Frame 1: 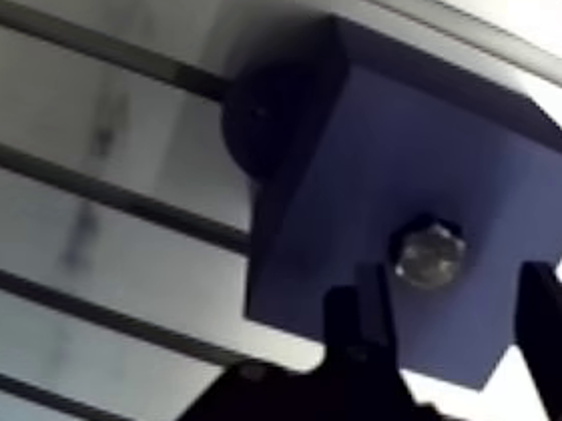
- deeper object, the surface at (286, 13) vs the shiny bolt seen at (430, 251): surface at (286, 13)
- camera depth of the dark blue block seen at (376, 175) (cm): 18.9
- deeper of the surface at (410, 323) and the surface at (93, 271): surface at (93, 271)
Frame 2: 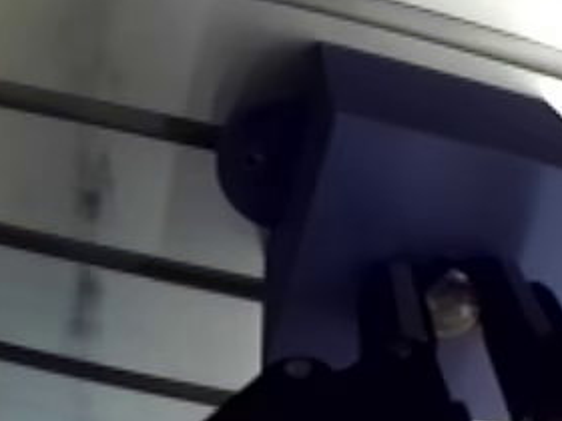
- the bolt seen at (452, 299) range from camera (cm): 17.3
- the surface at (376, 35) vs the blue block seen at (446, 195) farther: surface at (376, 35)
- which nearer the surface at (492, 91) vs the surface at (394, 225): surface at (394, 225)
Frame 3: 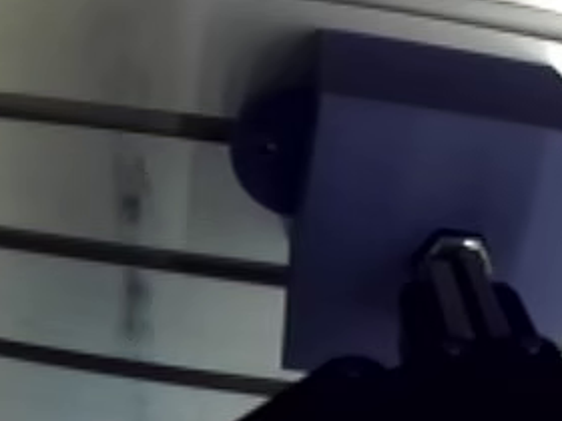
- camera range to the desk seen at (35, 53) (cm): 23.6
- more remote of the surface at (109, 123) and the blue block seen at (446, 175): surface at (109, 123)
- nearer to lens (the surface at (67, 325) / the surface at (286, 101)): surface at (286, 101)
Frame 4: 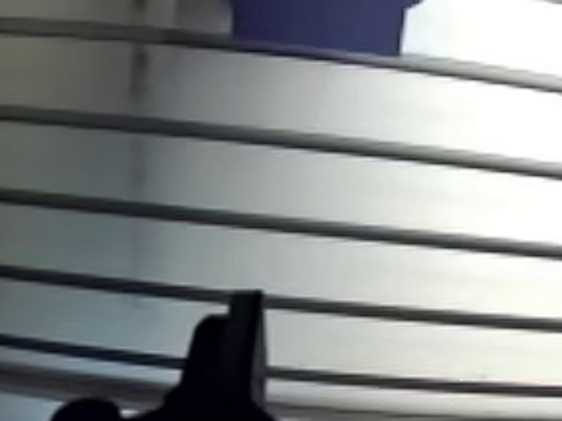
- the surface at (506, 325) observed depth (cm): 46.2
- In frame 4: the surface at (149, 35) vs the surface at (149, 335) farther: surface at (149, 335)
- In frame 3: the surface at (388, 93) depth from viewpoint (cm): 17.3
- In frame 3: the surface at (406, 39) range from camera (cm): 22.9
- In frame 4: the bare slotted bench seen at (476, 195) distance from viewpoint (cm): 42.8
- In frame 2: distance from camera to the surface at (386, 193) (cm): 16.9
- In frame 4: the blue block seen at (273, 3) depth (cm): 32.3
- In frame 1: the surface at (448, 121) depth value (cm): 18.3
